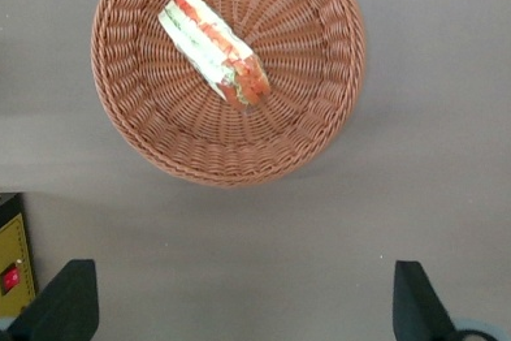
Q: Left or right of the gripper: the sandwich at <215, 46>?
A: left
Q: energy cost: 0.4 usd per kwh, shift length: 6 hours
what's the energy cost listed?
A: 0.4 usd per kwh
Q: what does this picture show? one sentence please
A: a wrapped sandwich sits in a round brown wicker basket on a plain grey surface, with dark gripper fingers at the bottom of the view.
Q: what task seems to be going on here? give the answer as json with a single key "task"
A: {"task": "picking up a sandwich from a wicker basket or placing it there"}
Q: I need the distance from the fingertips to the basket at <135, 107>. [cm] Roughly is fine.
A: 44 cm
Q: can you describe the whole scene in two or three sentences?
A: a gripper camera looks down on a grey surface with a round woven basket at the top, holding what looks like a wrapped sandwich. two dark gripper fingers poke in at the bottom corners. at the left edge there's part of a yellow and black object with a red switch-like piece on it.
